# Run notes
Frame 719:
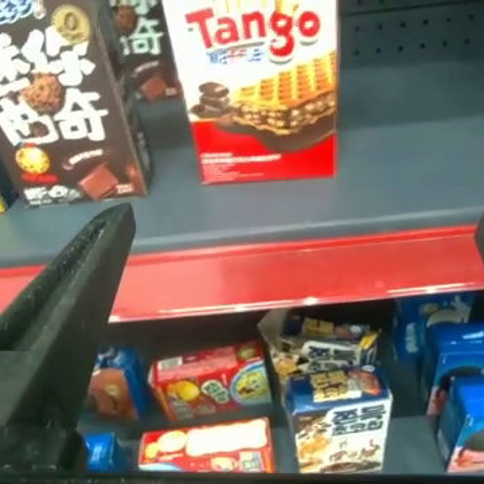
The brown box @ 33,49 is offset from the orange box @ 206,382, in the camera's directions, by 4.8 centimeters to the left, 29.3 centimeters up and 33.8 centimeters back.
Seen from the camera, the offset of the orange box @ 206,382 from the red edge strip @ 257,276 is 7.9 centimeters to the left, 16.2 centimeters down and 31.0 centimeters forward.
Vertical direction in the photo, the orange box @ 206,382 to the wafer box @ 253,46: up.
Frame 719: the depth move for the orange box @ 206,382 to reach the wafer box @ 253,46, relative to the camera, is closer
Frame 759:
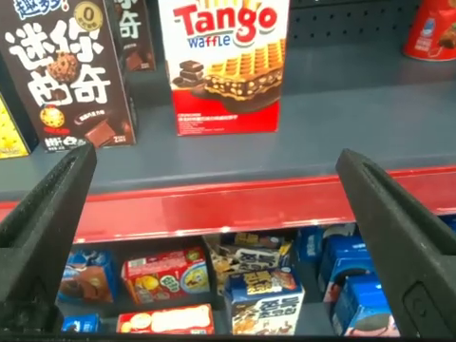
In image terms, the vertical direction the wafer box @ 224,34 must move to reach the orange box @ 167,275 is down.
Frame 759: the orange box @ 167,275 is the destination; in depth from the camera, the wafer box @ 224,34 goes farther
